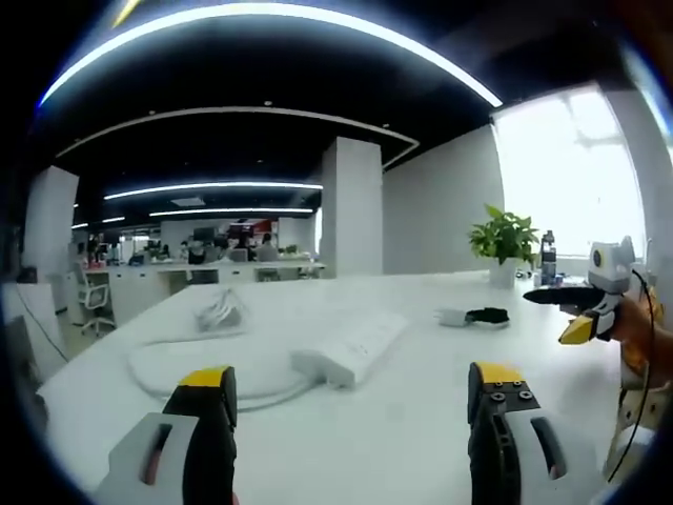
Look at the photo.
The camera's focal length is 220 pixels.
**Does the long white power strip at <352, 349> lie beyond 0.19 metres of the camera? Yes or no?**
yes

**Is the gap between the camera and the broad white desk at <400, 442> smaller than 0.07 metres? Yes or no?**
no

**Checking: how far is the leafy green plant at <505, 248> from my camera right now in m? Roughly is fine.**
0.8 metres

